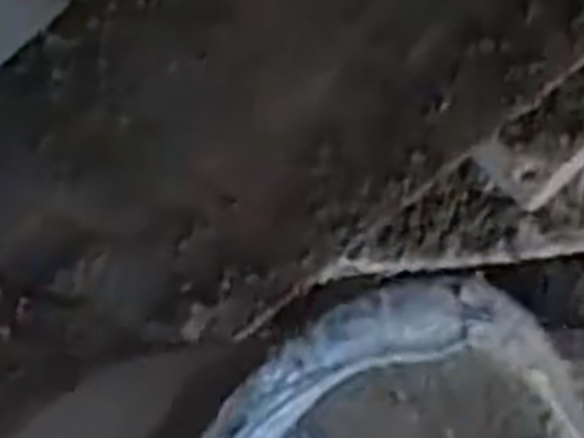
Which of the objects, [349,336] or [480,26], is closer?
[349,336]

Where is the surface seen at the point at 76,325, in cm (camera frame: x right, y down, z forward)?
(-13.1, 6.5, 75.3)

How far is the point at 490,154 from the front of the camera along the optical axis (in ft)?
2.406

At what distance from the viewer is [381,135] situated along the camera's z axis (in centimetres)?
72.9

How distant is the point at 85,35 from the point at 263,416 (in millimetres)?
456

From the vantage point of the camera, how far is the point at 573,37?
2.333 ft

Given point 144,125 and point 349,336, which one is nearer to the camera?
point 349,336

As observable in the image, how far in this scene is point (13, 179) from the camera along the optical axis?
2.495 feet

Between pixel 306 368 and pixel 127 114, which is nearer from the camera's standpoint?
pixel 306 368

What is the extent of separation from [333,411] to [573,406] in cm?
10.8

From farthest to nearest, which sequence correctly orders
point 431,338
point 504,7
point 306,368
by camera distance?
point 504,7 > point 431,338 > point 306,368

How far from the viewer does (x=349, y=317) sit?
1.221ft

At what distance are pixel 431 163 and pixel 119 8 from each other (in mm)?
212

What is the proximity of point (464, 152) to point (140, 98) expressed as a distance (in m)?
0.200

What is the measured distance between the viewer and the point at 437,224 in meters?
0.775

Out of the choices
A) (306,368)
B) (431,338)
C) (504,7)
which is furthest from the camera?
(504,7)

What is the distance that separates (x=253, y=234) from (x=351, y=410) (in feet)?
0.740

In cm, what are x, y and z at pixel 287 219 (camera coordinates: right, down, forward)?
(-0.3, 0.0, 73.8)

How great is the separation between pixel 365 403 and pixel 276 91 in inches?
10.51

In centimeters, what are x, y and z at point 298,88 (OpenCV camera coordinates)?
(0.4, -7.9, 74.3)

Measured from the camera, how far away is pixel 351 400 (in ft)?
1.757

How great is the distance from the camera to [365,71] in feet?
2.412

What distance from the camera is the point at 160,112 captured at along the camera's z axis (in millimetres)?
756
